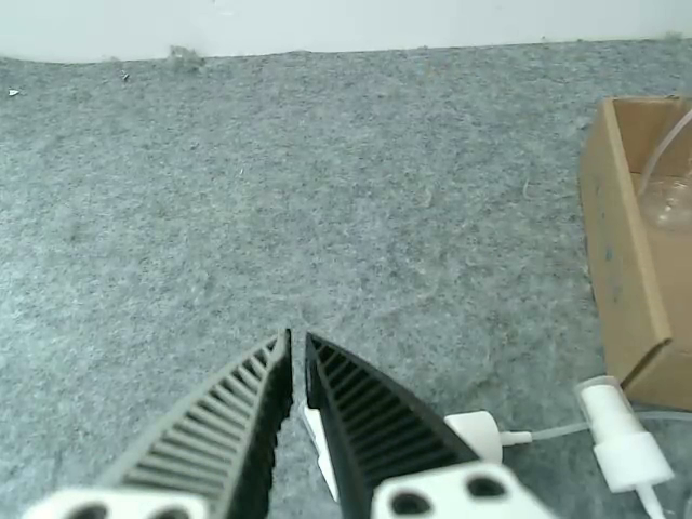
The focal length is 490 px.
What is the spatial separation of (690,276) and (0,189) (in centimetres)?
40.2

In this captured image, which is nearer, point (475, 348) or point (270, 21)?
point (475, 348)

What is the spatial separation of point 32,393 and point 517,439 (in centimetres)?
21.8

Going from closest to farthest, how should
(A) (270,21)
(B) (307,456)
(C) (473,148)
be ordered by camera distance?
(B) (307,456) < (C) (473,148) < (A) (270,21)

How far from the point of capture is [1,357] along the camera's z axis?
24.1 cm

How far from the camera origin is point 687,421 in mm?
200

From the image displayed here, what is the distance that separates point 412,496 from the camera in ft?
0.238

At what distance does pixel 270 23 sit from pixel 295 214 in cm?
22.9

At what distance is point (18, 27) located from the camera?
1.424ft

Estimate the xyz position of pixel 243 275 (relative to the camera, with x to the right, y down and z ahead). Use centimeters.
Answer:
(-5.3, 0.5, 25.5)

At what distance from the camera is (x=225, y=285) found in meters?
0.252

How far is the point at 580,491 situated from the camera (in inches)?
7.29

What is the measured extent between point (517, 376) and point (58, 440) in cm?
20.3

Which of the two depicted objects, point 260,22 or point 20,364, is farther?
point 260,22

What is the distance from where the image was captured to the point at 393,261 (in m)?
0.251

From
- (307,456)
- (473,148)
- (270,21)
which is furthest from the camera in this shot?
(270,21)

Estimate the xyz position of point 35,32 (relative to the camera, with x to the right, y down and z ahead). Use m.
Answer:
(-0.279, -0.209, 0.437)

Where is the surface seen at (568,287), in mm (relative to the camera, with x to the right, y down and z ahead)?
(107, 11, 236)

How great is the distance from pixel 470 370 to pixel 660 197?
0.151m

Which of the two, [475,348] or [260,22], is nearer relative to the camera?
[475,348]

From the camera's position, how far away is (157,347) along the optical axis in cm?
23.6

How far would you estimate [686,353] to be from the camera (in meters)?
0.171

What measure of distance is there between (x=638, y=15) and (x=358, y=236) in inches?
12.19
